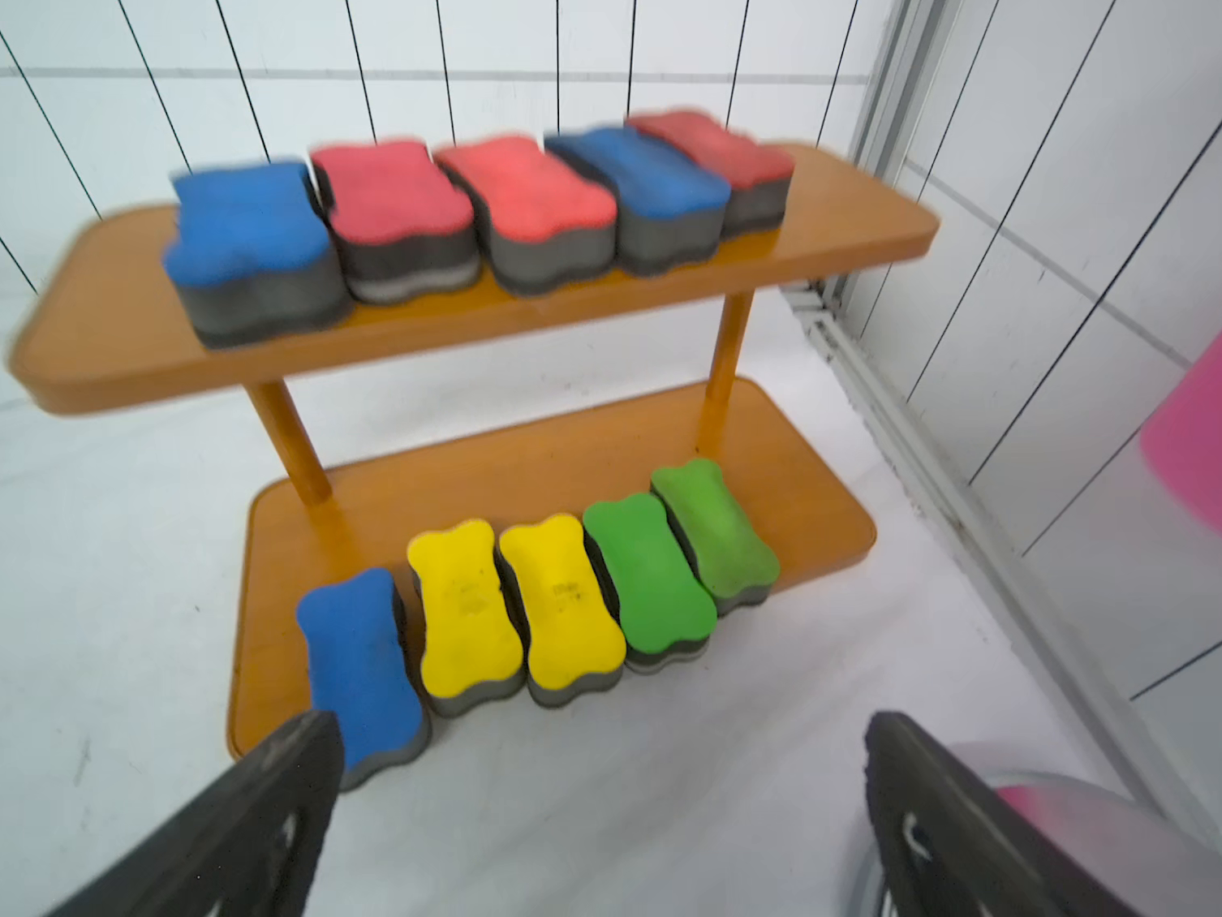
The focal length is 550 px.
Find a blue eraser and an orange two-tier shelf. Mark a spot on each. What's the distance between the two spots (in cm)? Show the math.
Blue eraser: at (362, 661), depth ≈ 20.3 cm
Orange two-tier shelf: at (96, 350), depth ≈ 13.8 cm
Difference in the image plane ≈ 10.7 cm
Depth difference = 20.3 - 13.8 = 6.5 cm
Straight-line distance = sqrt(difference in the image plane^2 + depth difference^2) = sqrt(10.7^2 + 6.5^2) = 12.5 cm
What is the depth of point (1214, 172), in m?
0.242
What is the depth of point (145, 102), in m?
0.385
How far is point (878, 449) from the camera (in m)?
0.342
